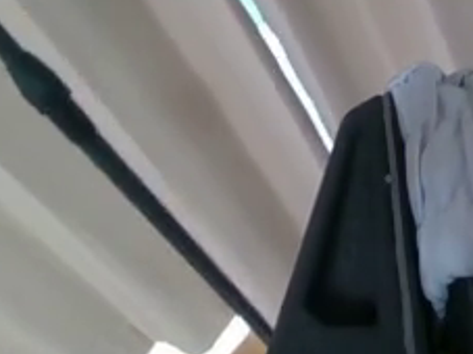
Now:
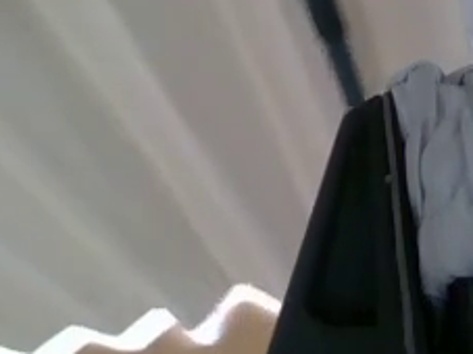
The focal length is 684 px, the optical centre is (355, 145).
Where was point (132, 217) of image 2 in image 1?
[31, 289]
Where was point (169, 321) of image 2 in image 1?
out of view
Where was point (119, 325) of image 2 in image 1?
out of view
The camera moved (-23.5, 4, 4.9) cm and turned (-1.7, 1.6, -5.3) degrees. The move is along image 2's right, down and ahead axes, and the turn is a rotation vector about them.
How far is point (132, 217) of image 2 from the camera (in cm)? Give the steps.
Same point in image 1: (31, 289)
Lens distortion: small
Without the rotation = (31, 289) rotated by (1.7, -1.6, 5.3) degrees = (-2, 238)
Shift in x = -2 − 132 = -134 px
Pixels from centre = -2 − 355 = -357 px
Depth = (focal length × move right − pixels from centre × move ahead) ÷ shift = (684 × (-23.5) − (-357) × 4.9) ÷ (-134) = (-16074 − (-1749.3)) ÷ (-134) = -14324.7 ÷ (-134) = 106.9 cm
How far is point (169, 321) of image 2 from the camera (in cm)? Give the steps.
Same point in image 1: out of view, so can't triangulate
Depth by eye ≈ 126.7 cm
